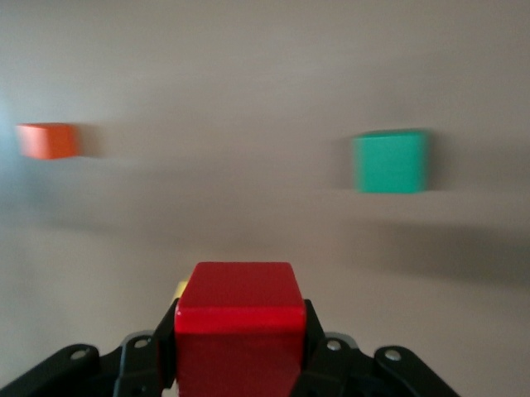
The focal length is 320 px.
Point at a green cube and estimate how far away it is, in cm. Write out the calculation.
Position in the image: (392, 163)
Edges: (390, 131), (390, 193)
Size in the image = 193 − 131 = 62 px
True size ≈ 5.0 cm
Depth = focal length × true size ÷ size in the image = 320 × 5.0 ÷ 62 = 25.8 cm
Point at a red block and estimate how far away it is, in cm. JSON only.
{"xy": [236, 327], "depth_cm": 12.4}
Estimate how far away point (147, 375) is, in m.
0.093
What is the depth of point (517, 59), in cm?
24.8
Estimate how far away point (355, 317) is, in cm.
36.7
